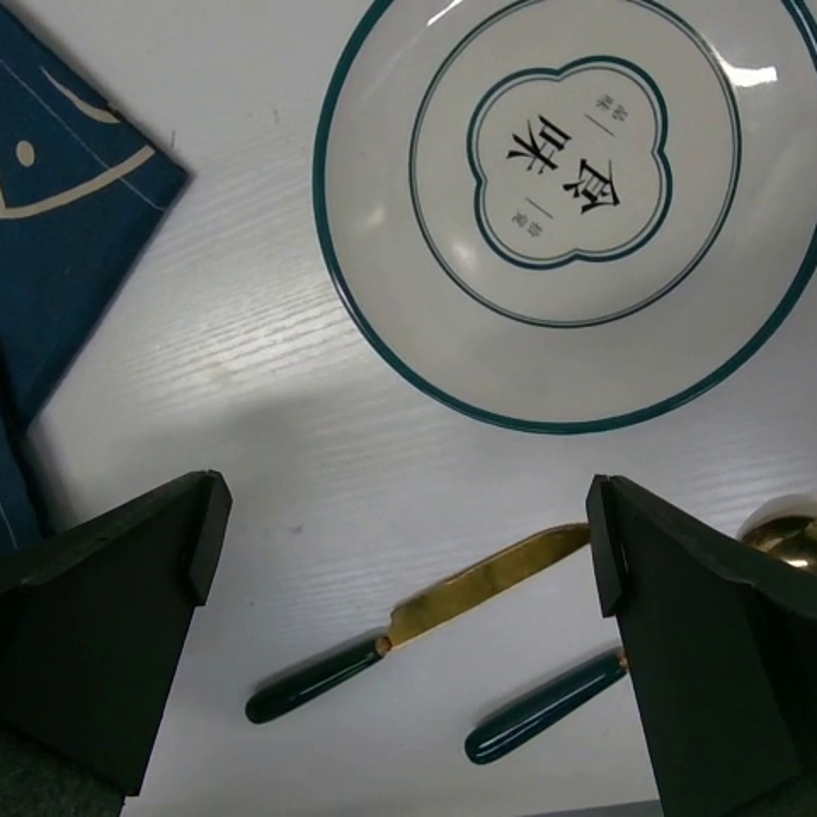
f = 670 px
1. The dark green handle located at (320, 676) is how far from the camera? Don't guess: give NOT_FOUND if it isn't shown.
0.311 m.
